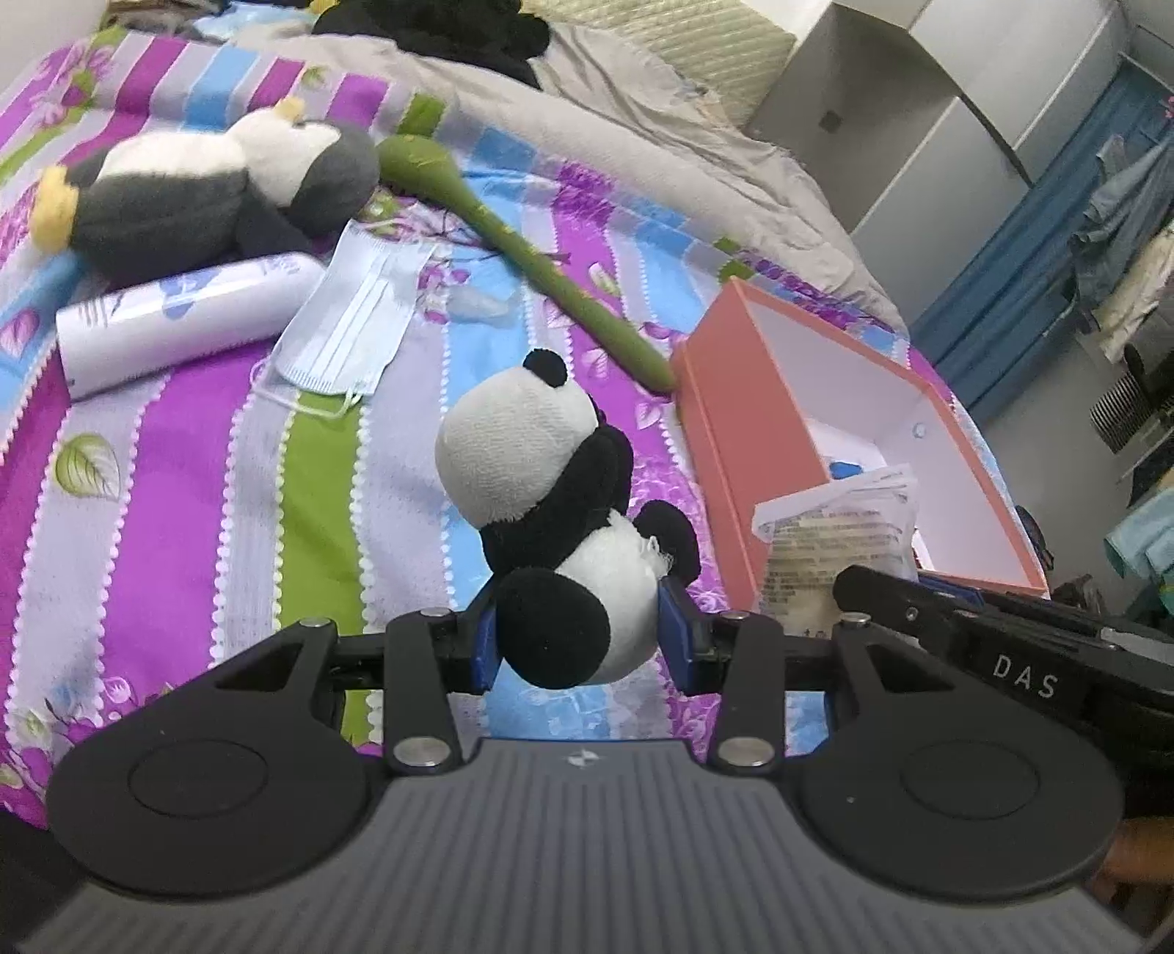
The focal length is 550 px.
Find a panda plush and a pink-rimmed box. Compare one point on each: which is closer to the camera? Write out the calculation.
Panda plush: at (532, 465), depth ~ 15.5 cm
Pink-rimmed box: at (776, 392), depth ~ 37.8 cm
Comparison: 15.5 < 37.8
Closer to the camera: panda plush
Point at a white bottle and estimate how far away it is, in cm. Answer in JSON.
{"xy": [132, 319], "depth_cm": 24.4}
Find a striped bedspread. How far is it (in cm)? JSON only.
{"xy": [177, 518], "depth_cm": 23.6}
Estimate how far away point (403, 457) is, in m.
0.332
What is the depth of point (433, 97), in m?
0.564
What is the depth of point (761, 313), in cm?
50.4
